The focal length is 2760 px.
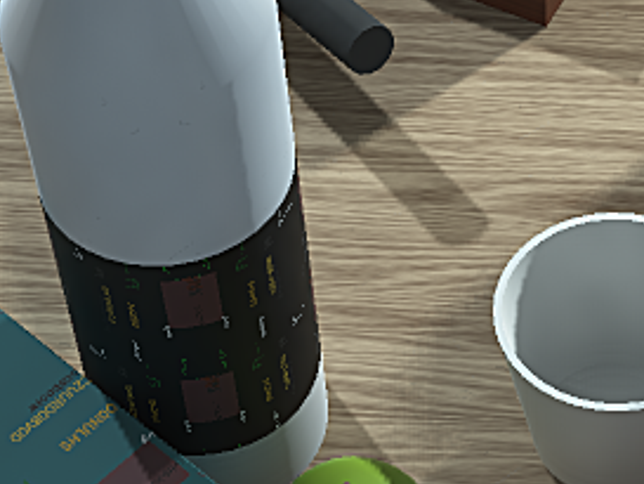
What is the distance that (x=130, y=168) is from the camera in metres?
0.88

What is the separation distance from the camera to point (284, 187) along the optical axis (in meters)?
0.93

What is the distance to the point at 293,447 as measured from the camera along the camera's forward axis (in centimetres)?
103.6

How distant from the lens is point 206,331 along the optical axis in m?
0.95

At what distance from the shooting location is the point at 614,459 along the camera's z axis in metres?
1.00
